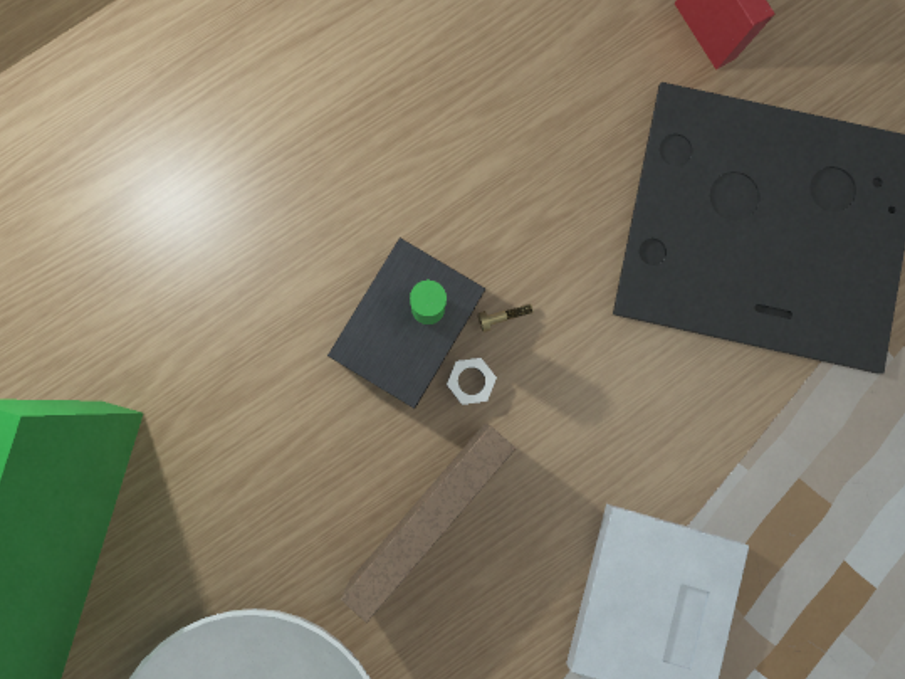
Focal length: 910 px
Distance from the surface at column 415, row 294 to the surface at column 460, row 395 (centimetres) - 11.7 centimeters
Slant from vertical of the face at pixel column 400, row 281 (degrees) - 90°
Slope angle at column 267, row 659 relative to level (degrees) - 13°
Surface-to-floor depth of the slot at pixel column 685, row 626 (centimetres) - 0.4 centimeters
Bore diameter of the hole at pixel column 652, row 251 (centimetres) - 2.1 centimeters
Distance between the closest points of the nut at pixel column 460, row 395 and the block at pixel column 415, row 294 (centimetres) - 0.8 centimeters
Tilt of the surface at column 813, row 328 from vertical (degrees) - 90°
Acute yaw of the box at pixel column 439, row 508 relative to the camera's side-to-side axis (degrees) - 49°
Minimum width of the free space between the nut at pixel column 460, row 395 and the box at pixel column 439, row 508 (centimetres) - 1.6 centimeters
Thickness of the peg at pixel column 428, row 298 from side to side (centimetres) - 2.3 centimeters
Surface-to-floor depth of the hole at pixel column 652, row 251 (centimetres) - 0.5 centimeters
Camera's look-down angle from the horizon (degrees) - 86°
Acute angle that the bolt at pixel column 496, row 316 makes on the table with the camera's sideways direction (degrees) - 16°
